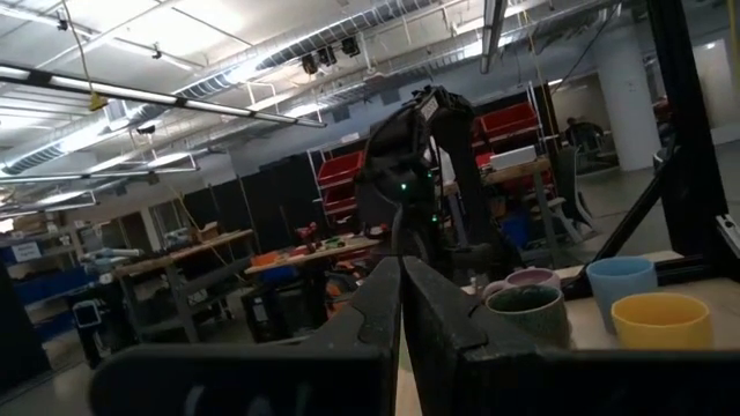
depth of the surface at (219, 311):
4.01 meters.
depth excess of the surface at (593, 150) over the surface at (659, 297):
4.25 meters.
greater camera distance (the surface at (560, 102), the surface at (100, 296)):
The surface at (560, 102).
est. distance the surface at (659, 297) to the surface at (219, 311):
4.21 meters.
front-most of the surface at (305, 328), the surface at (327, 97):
The surface at (305, 328).
